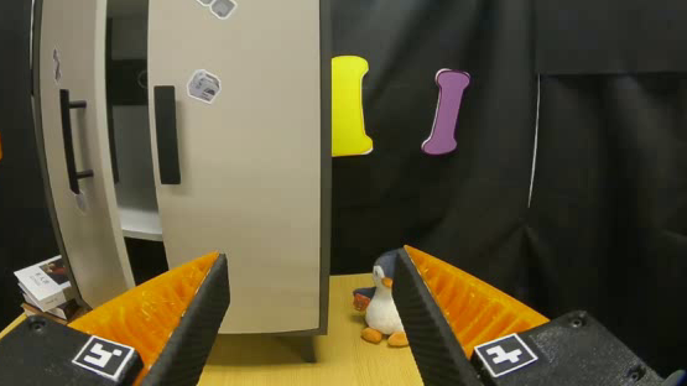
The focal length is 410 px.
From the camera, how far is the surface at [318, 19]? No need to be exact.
48 cm

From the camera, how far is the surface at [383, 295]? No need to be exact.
83 cm

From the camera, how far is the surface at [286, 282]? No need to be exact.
58 cm

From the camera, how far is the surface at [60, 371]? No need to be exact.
6 cm

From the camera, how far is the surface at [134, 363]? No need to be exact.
8 cm

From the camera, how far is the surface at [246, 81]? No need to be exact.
46 cm

